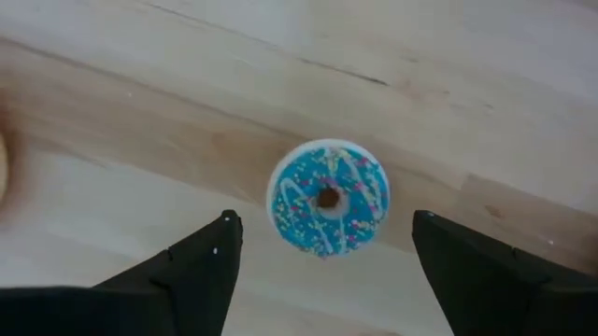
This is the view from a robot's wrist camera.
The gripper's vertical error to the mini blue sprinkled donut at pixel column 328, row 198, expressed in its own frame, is 0.6 cm up.
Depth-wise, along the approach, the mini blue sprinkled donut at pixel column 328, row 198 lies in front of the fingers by 0.6 cm.
